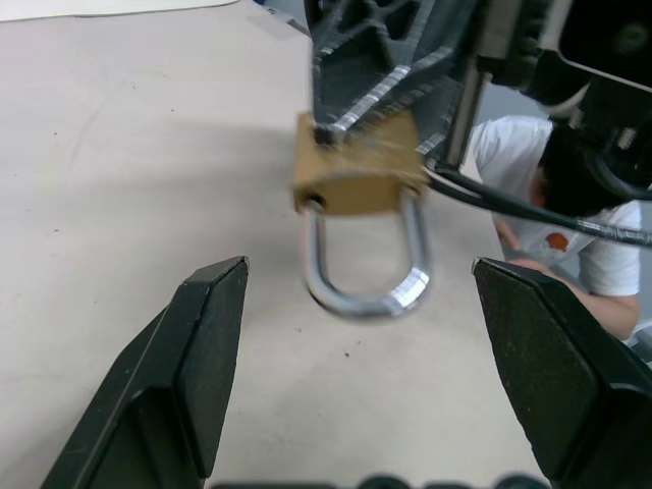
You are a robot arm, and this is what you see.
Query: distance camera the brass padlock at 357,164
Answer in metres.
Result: Roughly 0.083 m.
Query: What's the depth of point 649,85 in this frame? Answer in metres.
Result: Roughly 0.112 m.
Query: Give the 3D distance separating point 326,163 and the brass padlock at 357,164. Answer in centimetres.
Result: Roughly 0.6 cm.
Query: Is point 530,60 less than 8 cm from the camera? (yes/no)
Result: No.
